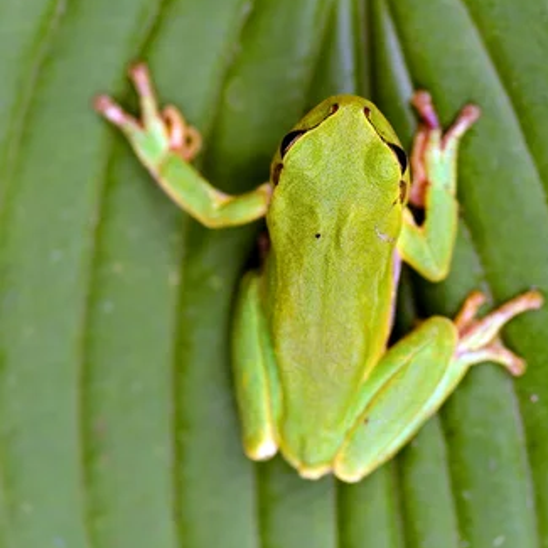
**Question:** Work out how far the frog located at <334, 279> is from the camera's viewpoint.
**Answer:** 0.133 meters

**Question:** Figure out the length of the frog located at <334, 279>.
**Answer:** 0.047 meters

